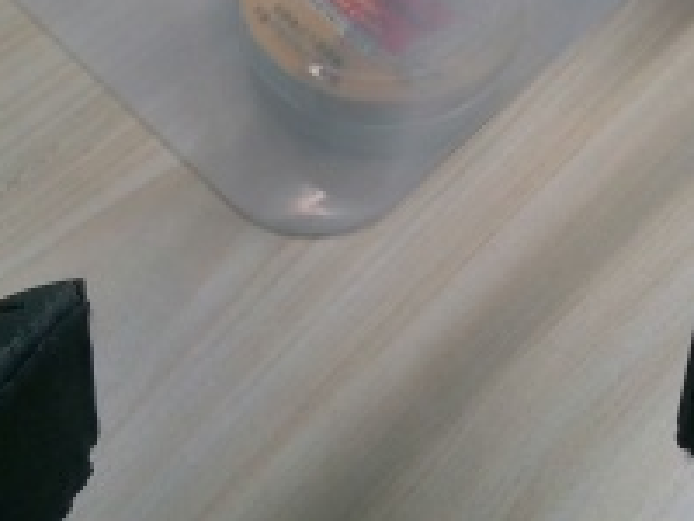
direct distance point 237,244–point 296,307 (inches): 0.9
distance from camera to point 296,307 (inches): 7.0
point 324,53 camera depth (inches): 7.0
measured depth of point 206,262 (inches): 7.2
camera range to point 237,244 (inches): 7.3
